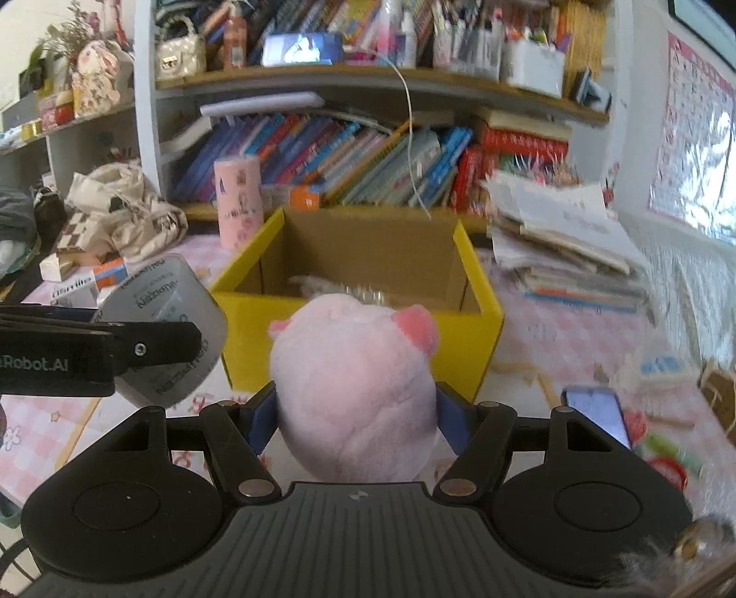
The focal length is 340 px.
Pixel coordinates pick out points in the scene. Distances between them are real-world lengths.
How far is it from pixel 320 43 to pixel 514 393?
0.650 meters

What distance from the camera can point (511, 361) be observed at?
1.255 feet

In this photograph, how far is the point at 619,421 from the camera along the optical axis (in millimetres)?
276

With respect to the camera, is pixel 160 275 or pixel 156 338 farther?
pixel 160 275

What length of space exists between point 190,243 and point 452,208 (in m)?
0.553

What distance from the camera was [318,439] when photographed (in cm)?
10.3

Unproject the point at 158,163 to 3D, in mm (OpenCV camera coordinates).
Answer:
(-404, -292, 577)

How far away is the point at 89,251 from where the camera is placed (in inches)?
19.55

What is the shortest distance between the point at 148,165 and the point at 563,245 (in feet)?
2.524

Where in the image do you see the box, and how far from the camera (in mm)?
(353, 253), 462 mm

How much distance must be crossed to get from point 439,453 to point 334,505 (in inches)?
10.18

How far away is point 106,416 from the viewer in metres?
0.279

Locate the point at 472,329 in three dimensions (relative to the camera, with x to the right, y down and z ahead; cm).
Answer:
(9.1, 1.7, 25.9)

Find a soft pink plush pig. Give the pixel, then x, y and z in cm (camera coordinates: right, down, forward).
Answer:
(354,391), at (0.0, 2.6, 10.2)

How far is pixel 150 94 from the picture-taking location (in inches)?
19.12

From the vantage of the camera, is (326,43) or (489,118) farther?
(489,118)

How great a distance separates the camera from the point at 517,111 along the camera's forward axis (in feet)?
1.899

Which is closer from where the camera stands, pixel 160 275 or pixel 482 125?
pixel 160 275

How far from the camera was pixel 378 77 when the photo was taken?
0.547 meters
